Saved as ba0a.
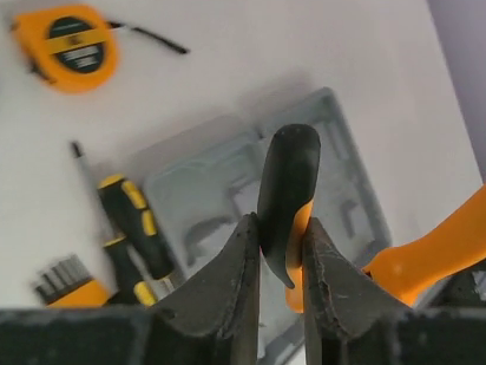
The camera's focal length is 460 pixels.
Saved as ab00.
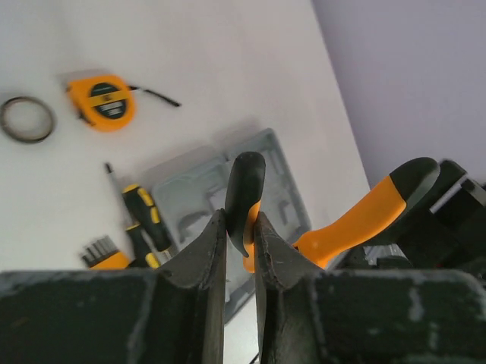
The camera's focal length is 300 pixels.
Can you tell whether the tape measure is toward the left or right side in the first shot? left
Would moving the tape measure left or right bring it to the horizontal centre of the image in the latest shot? right
